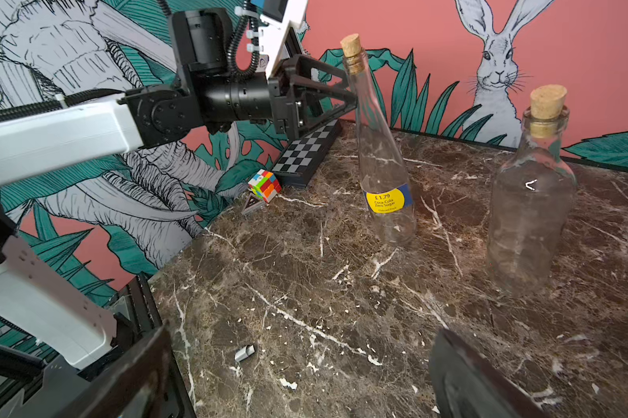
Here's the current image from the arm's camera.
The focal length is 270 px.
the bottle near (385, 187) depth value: 0.399 meters
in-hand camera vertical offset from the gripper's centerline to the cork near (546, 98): up by 0.053 meters
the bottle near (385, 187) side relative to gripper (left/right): right
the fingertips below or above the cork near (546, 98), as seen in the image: below
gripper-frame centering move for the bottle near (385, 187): right by 0.127 meters, down by 0.089 meters
